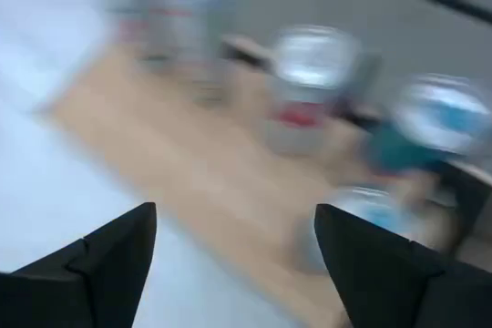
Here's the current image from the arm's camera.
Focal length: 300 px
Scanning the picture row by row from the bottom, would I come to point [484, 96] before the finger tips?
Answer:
No.
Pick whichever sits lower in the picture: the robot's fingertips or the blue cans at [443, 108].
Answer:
In the picture, the robot's fingertips appear lower than the blue cans at [443, 108].
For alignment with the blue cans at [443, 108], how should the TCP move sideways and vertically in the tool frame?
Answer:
Move 0.134 m to the right and 0.024 m up.
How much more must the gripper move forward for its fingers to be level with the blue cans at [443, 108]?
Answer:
That'd be 0.087 m.
